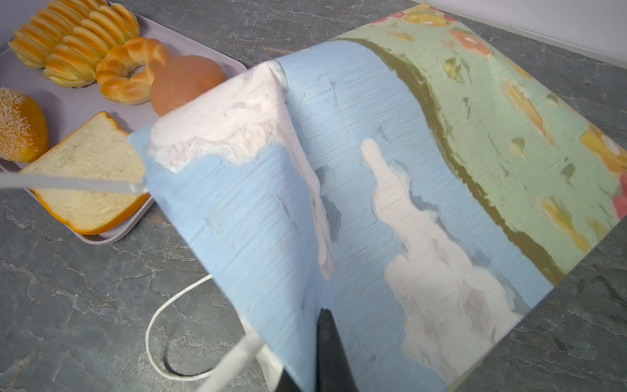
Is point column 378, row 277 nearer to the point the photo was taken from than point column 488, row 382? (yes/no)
Yes.
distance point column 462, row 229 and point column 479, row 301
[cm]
About 3.2 cm.
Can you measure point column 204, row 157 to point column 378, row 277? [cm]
About 9.0 cm.
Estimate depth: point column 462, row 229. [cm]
About 13.2 cm.
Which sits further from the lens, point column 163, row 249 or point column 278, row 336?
Point column 163, row 249.
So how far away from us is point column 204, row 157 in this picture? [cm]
About 9.6 cm.
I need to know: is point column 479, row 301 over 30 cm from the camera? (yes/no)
No.
